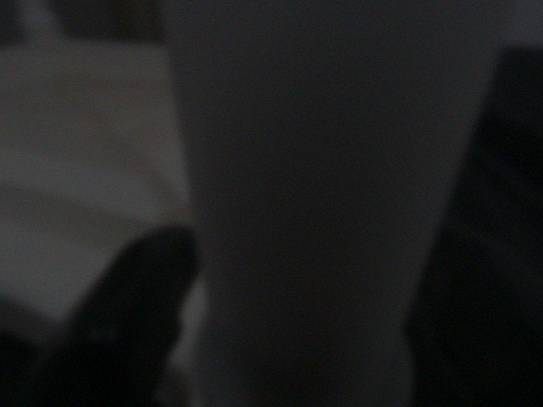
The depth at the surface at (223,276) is 7.4 cm.
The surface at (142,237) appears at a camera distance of 7.9 cm.
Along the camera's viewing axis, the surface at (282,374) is 6.9 cm out.
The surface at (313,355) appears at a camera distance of 6.6 cm.
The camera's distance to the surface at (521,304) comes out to 6.1 cm.
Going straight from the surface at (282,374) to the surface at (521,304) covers 4.6 cm.
